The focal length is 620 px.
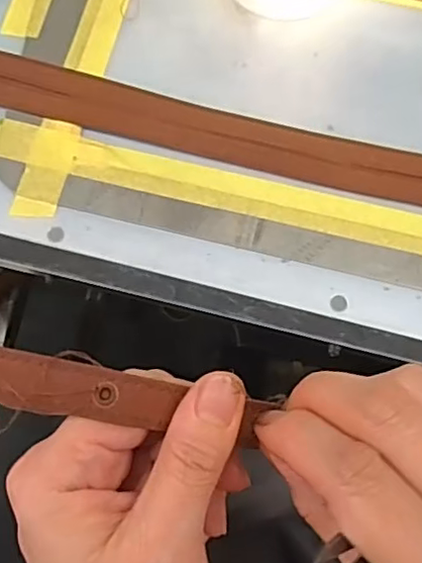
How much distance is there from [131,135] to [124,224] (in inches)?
2.14

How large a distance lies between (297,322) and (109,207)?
0.122 m

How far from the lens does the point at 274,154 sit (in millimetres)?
358

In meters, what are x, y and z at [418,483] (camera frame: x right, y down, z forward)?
(0.053, 0.052, 0.152)

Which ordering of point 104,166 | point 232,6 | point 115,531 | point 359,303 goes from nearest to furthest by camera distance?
point 115,531 → point 359,303 → point 104,166 → point 232,6

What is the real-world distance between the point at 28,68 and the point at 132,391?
0.870ft

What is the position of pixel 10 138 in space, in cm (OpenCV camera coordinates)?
(-11.4, -7.9, 36.8)

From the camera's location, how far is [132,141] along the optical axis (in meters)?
0.364

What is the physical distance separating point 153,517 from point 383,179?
24.7 centimetres

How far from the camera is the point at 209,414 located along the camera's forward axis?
0.179m

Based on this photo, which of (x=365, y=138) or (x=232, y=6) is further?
(x=232, y=6)

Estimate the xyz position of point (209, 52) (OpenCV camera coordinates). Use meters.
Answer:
(0.000, -0.136, 0.389)

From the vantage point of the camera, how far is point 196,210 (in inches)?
13.72

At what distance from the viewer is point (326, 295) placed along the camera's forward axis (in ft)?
1.078

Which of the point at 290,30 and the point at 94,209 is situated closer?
the point at 94,209

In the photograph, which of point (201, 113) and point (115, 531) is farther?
point (201, 113)

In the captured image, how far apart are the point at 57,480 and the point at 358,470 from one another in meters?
0.084

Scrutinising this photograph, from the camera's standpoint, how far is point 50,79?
1.244 feet

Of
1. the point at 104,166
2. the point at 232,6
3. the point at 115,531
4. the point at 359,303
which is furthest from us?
the point at 232,6

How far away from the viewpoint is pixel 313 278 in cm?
33.2

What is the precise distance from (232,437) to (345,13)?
0.307 m

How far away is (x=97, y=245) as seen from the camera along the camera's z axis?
0.344 m

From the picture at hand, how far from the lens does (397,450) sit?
155 mm
